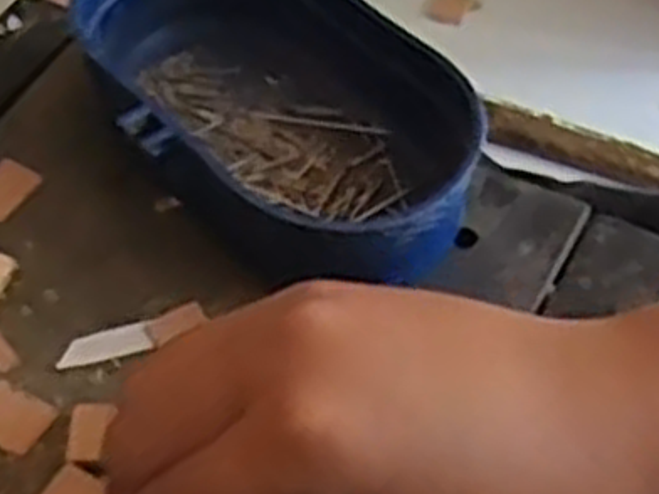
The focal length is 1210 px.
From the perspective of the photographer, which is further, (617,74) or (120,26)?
(617,74)

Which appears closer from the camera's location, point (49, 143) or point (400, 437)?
point (400, 437)

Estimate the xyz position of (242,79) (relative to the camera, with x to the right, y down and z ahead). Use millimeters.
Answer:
(-32, -61, 441)

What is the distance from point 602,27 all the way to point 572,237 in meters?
0.400

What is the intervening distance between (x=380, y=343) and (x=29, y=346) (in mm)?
178

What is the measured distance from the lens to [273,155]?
1.375 feet

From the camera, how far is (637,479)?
237 millimetres

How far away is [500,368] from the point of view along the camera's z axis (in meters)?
0.243

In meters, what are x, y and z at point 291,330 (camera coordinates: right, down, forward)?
(-0.007, 0.016, 0.232)

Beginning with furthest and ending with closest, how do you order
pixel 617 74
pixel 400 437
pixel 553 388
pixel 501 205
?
1. pixel 617 74
2. pixel 501 205
3. pixel 553 388
4. pixel 400 437

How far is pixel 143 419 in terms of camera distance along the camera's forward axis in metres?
0.240

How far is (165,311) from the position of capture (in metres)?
0.384

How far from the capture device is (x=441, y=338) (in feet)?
0.801

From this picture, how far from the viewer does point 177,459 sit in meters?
0.230

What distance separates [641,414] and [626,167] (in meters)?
0.439

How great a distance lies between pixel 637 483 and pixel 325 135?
0.213m

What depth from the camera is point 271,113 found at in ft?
1.415

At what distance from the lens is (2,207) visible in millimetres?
411

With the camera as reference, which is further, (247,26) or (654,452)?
(247,26)

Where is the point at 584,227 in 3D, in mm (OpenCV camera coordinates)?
(83, -6, 399)

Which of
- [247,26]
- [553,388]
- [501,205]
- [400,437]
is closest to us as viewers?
[400,437]

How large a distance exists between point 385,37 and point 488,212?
0.218 ft

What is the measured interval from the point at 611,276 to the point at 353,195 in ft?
0.285
